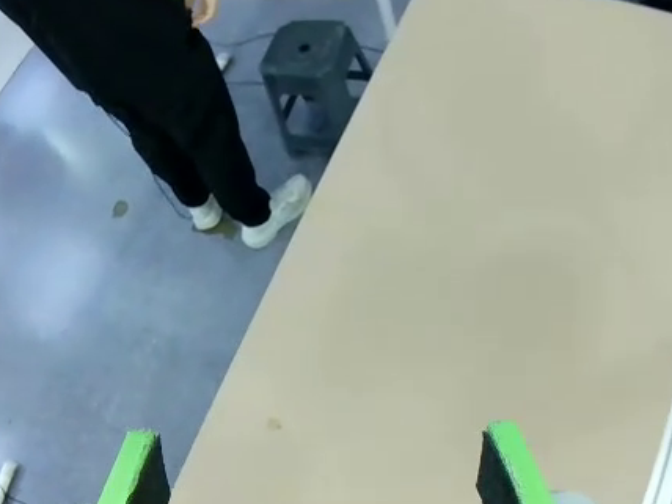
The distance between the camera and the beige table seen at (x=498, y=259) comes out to 78.4 cm.
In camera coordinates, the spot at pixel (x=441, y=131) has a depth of 91.0 cm.
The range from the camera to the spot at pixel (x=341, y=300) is 82.0 cm.
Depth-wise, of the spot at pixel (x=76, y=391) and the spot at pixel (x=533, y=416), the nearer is the spot at pixel (x=533, y=416).
